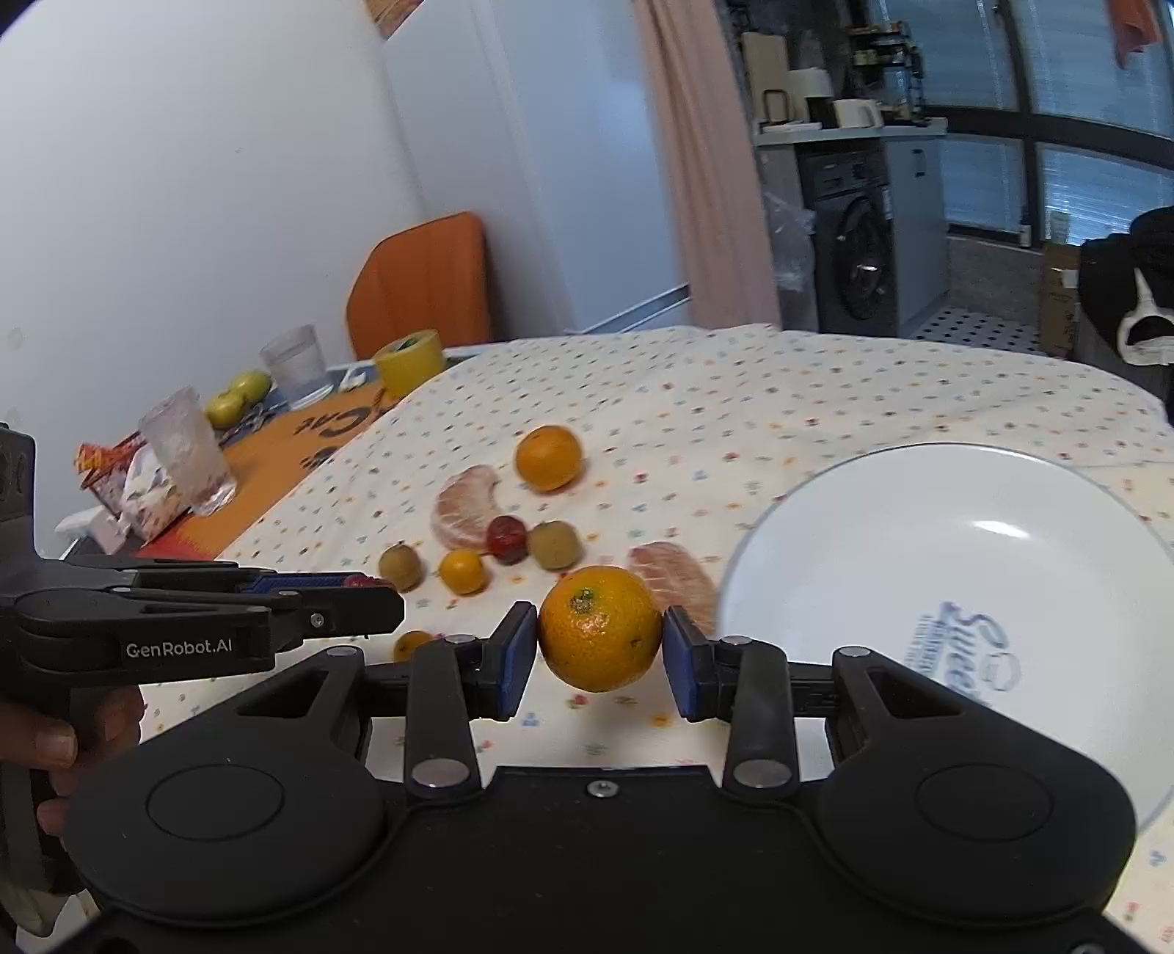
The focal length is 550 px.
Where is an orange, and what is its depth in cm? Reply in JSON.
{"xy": [596, 621], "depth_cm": 13.0}
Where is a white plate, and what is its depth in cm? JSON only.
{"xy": [1045, 588], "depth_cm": 18.1}
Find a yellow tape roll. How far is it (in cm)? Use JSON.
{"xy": [413, 359], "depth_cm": 57.1}
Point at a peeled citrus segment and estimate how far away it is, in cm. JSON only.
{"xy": [462, 514], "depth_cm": 32.4}
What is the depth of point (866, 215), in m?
1.542
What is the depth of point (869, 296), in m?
1.687
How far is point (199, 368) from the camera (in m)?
1.035
